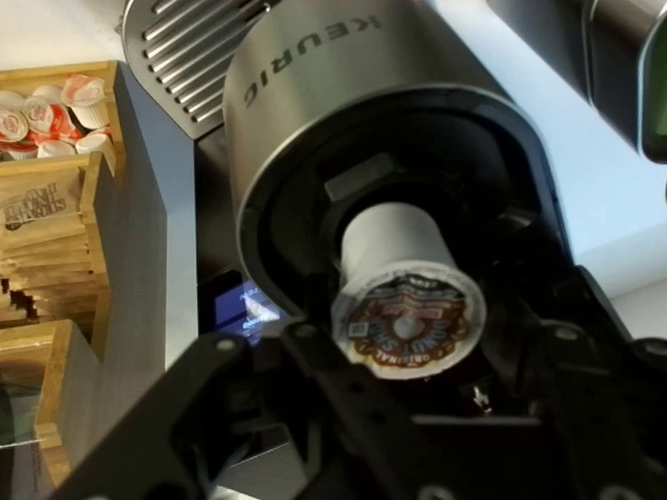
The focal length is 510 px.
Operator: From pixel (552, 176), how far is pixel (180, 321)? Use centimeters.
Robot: Just about 57.2 cm.
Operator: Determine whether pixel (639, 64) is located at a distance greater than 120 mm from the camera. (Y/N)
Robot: Y
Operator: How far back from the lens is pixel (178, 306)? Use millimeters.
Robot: Estimated at 650 mm.
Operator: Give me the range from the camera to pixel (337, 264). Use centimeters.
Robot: Somewhere near 20.1 cm.
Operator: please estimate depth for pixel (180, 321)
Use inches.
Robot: It's 26.5 in away.
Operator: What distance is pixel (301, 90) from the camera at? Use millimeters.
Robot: 168 mm, roughly.
